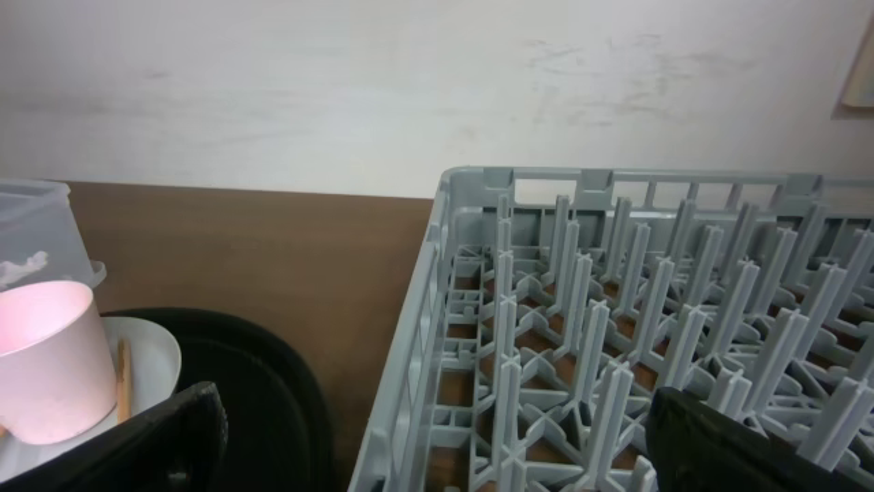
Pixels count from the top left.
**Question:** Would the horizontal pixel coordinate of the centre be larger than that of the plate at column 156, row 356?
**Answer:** Yes

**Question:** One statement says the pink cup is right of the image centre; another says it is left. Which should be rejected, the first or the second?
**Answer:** The first

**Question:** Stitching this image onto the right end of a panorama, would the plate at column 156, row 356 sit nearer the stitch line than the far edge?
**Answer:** Yes

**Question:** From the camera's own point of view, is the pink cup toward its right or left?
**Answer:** Left

